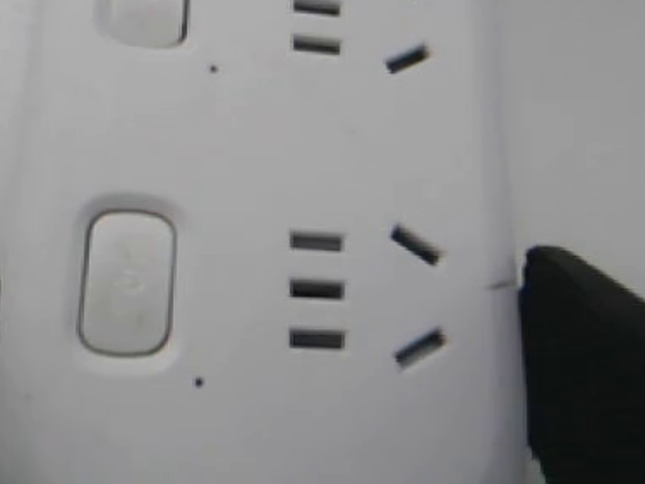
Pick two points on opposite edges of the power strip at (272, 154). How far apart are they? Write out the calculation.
Physical span: about 6.8 cm
Endpoints: (23, 154), (500, 154)
Apparent span = 500 - 23 = 477 px
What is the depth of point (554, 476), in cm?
11.0
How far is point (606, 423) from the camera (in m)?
0.096
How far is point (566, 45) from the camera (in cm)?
16.5
